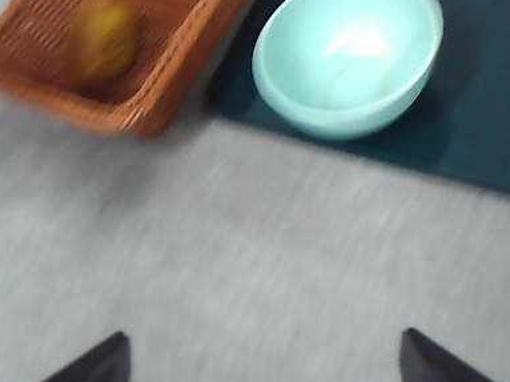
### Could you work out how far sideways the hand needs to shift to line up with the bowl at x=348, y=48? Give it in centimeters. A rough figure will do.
6cm to the right

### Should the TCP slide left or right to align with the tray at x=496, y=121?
right

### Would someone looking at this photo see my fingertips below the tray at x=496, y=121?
yes

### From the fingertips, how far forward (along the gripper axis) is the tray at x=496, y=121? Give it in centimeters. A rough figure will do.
about 28cm

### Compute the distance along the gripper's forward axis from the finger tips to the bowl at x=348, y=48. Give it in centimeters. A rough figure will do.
about 35cm

